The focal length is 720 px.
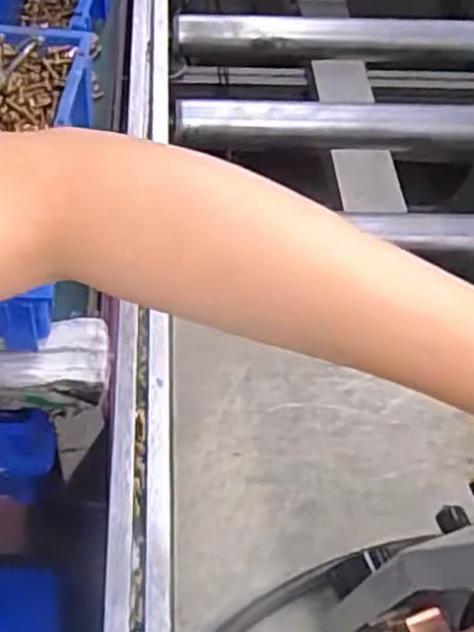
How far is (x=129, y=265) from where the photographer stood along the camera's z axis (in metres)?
0.27

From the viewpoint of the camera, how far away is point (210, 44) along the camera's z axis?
81.1 centimetres

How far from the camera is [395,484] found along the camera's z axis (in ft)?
1.70

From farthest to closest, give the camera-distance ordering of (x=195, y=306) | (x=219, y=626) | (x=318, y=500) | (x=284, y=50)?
(x=284, y=50) > (x=318, y=500) > (x=219, y=626) > (x=195, y=306)

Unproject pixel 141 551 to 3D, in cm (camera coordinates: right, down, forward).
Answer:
(-6.3, 14.7, 48.0)

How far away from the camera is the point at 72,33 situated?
586mm

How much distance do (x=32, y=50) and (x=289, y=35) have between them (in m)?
0.35

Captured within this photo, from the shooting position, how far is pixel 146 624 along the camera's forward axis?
0.46 m

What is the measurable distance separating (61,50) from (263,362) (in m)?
0.31

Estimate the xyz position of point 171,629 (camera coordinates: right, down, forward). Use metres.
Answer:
(-0.041, 0.180, 0.450)

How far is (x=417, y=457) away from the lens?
0.53 metres

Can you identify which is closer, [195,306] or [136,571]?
[195,306]

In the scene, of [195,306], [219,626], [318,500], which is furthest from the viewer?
[318,500]

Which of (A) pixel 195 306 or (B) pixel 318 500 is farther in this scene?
(B) pixel 318 500

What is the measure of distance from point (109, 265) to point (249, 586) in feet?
0.89

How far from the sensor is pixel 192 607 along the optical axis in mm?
456

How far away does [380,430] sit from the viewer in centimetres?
53.8

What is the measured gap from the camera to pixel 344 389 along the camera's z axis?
0.55 m

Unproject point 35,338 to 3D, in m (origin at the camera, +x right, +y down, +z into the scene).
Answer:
(-0.143, 0.016, 0.503)

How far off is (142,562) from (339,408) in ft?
0.56

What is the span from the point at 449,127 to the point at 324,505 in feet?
1.43

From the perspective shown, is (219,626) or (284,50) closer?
(219,626)

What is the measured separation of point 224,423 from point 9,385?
0.15 metres
